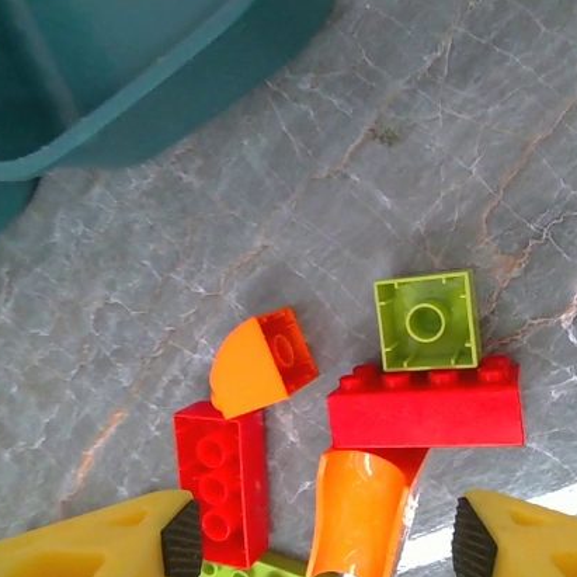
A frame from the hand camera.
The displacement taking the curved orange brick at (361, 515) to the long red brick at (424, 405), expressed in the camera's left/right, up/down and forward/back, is 2 cm right, 4 cm up and 2 cm back.
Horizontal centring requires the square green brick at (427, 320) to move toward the left.
